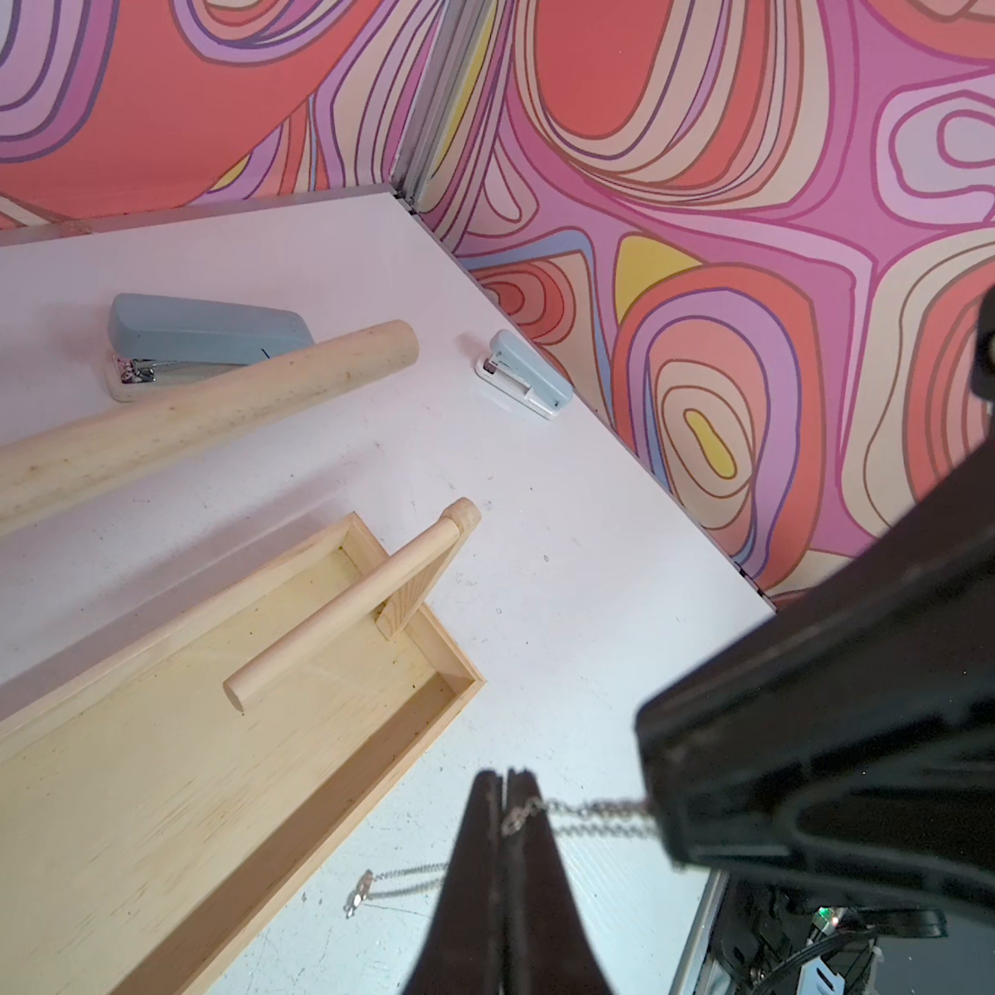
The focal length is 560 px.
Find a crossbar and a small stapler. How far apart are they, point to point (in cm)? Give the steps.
Crossbar: pixel (45, 470), depth: about 13.1 cm
Small stapler: pixel (522, 373), depth: about 59.3 cm
Offset in the image plane: about 17.4 cm
Depth offset = 59.3 - 13.1 = 46.2 cm
Straight-line distance = sqrt(offset in the image plane^2 + depth offset^2) = sqrt(17.4^2 + 46.2^2) = 49.4 cm
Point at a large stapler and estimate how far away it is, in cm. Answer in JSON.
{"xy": [198, 339], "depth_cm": 40.1}
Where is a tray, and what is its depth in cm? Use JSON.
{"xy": [130, 820], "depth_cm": 29.1}
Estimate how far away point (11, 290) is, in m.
0.410
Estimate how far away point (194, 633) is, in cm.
33.8
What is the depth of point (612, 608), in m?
0.527
